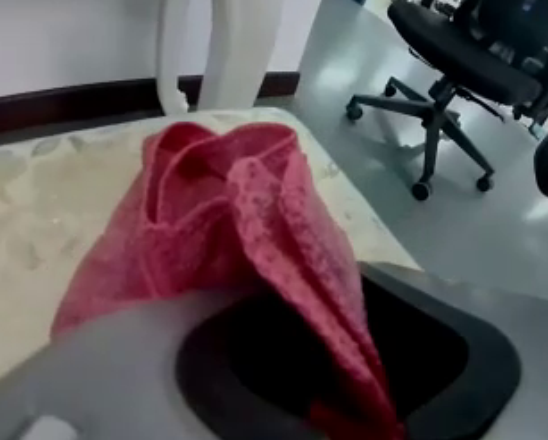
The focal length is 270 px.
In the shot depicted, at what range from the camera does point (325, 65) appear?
1164 mm

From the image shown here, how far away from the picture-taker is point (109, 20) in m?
0.479

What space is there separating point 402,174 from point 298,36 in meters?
0.597

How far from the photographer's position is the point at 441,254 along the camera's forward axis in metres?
0.705

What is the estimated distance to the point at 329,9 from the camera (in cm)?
182.4

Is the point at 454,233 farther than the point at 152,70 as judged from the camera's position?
Yes

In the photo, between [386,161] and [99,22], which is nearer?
[99,22]

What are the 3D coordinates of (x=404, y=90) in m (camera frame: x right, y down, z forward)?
(0.586, -0.568, 1.017)

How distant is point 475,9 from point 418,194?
840mm

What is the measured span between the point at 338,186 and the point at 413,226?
0.669 meters

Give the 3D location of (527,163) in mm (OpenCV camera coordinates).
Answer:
(1472, -220, 1133)

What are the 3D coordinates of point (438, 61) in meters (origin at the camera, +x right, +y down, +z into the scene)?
(0.458, -0.426, 0.566)

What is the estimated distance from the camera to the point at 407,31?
0.600 metres

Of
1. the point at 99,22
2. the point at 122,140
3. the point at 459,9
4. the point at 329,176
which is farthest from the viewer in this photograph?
the point at 459,9

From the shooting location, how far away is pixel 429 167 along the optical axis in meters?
0.757

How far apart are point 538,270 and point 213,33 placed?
118.7cm

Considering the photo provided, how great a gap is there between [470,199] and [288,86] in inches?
32.34

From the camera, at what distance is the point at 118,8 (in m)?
0.463

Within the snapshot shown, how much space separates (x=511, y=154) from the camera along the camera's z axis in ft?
3.754

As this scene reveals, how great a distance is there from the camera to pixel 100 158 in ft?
0.466

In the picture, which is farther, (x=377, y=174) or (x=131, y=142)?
(x=377, y=174)

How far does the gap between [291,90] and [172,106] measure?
1.501 feet

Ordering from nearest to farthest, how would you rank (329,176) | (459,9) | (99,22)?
(329,176) < (99,22) < (459,9)
